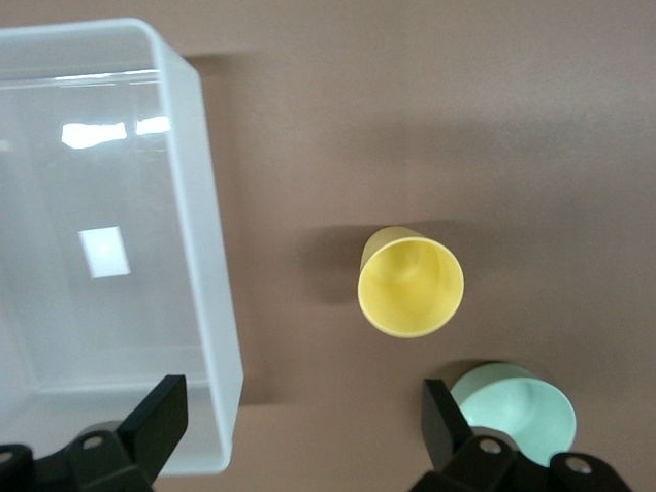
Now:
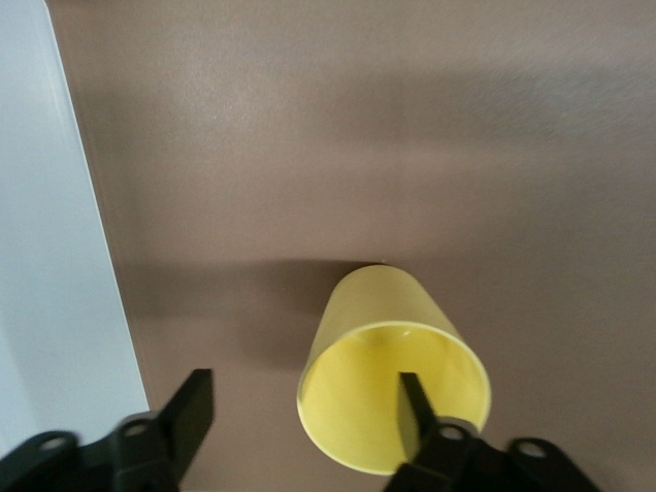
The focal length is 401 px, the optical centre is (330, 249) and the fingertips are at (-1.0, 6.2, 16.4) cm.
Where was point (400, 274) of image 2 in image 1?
[408, 230]
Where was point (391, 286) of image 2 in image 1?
[404, 231]
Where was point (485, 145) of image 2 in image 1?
[455, 156]
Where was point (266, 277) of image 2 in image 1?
[322, 239]
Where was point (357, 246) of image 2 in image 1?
[379, 215]
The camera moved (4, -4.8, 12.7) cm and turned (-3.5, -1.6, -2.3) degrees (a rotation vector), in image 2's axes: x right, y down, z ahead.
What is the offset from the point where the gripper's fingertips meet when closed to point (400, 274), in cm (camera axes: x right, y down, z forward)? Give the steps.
In image 1: (408, 230)
Lens distortion: small
With the camera's turn undone = (408, 230) rotated by (3.5, 1.6, 2.3) degrees = (421, 209)
Shift in y = 209 − 274 = -65 px
Pixels from centre = 209 − 249 = -40 px
Depth = (focal length × move down − pixels from centre × move ahead) ÷ shift = (401 × (-4.8) − (-40) × 12.7) ÷ (-65) = (-1924.8 − (-508)) ÷ (-65) = -1416.8 ÷ (-65) = 21.8 cm
Right of the camera = (x − centre x) × depth ÷ focal length = (400 − 330) × 21.8 ÷ 401 = 3.8 cm
Down from the camera = (y − centre y) × depth ÷ focal length = (274 − 249) × 21.8 ÷ 401 = 1.4 cm
From the fingertips = (right, down, depth) − fingertips = (3.8, 1.4, 21.8) − (-1.0, 6.2, 16.4) = (4.8, -4.8, 5.4) cm
If I closed now, would that point be between the fingertips? no
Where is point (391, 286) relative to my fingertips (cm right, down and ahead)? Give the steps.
In image 1: (404, 231)
Lens distortion: small
With the camera's turn undone = (404, 231) rotated by (3.5, 1.6, 2.3) degrees = (417, 209)
Shift in y = 209 − 286 = -77 px
Pixels from centre = 209 − 249 = -40 px
Depth = (focal length × move down − pixels from centre × move ahead) ÷ shift = (401 × (-4.8) − (-40) × 12.7) ÷ (-77) = (-1924.8 − (-508)) ÷ (-77) = -1416.8 ÷ (-77) = 18.4 cm
Right of the camera = (x − centre x) × depth ÷ focal length = (391 − 330) × 18.4 ÷ 401 = 2.8 cm
Down from the camera = (y − centre y) × depth ÷ focal length = (286 − 249) × 18.4 ÷ 401 = 1.7 cm
From the fingertips = (right, down, depth) − fingertips = (2.8, 1.7, 18.4) − (-1.0, 6.2, 16.4) = (3.8, -4.5, 2.0) cm
If I closed now, would that point be between the fingertips? no
